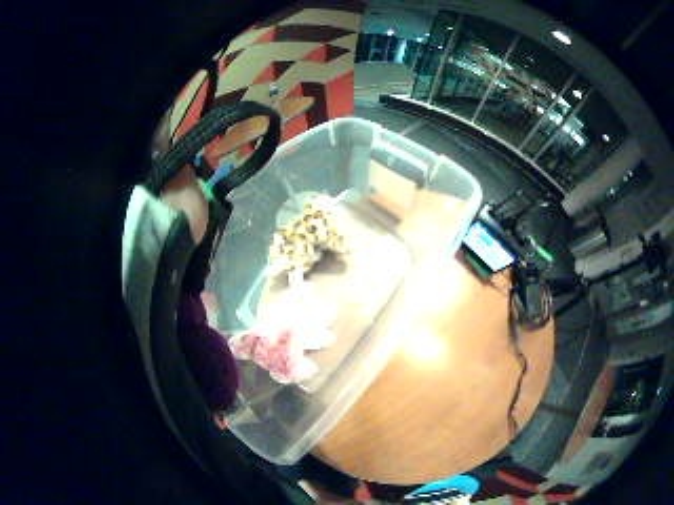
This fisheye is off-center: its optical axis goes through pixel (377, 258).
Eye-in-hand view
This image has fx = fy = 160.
Q1. distance from camera to pixel (510, 276) in millimeters? A rough figure will do.
A1. 318

Q2. 100 mm — is pixel (375, 384) closer than that to the camera?
A2. no

Q3. For this photo, is pixel (508, 329) or pixel (390, 402) closer to the camera?
A3. pixel (390, 402)

Q4. please estimate depth for pixel (504, 358)
Give it in millimeters. A rough figure will do.
A4. 250

